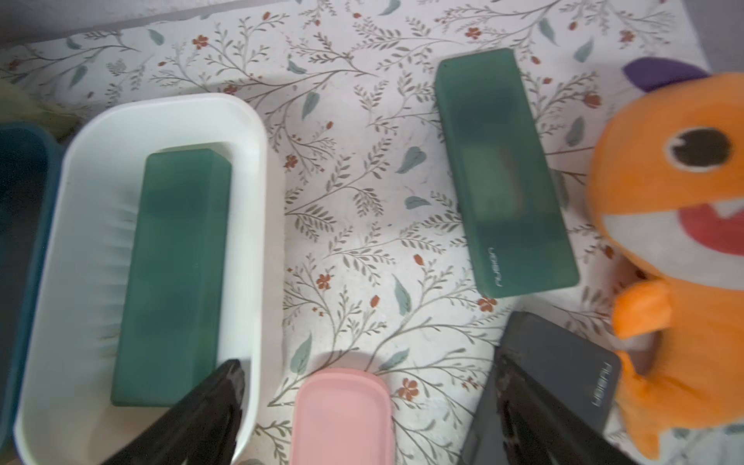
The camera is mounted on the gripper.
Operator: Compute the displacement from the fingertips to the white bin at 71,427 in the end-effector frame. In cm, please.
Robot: Left: 20.6 cm; down: 10.6 cm; forward: 3.8 cm
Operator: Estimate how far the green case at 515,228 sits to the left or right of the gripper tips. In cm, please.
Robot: Right: 11.4 cm
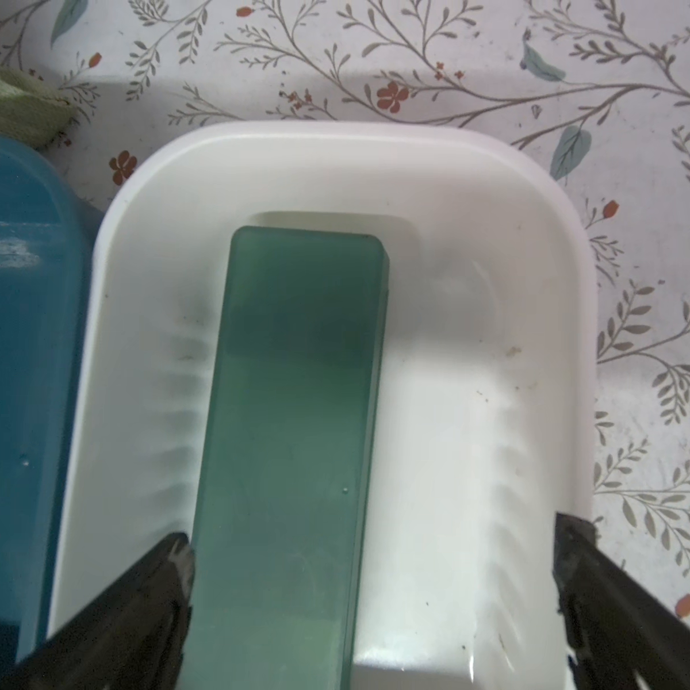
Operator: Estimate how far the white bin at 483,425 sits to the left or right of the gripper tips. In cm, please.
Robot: Right: 4.9 cm
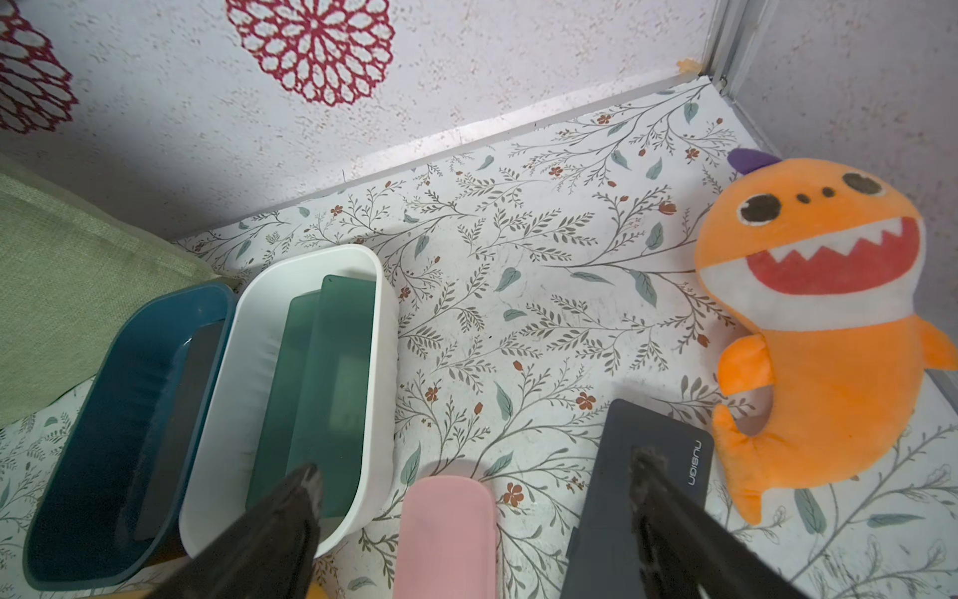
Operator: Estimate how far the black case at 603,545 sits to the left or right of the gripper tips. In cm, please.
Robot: Right: 8.4 cm
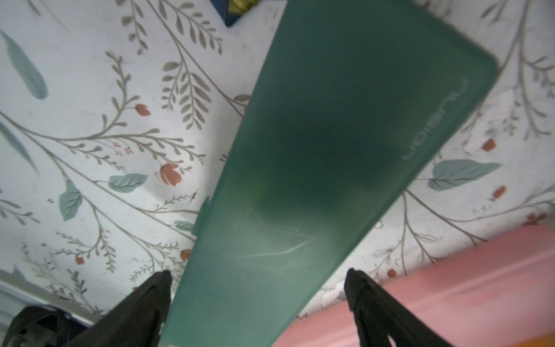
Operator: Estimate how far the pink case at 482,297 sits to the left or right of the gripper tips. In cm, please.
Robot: Right: 12.3 cm
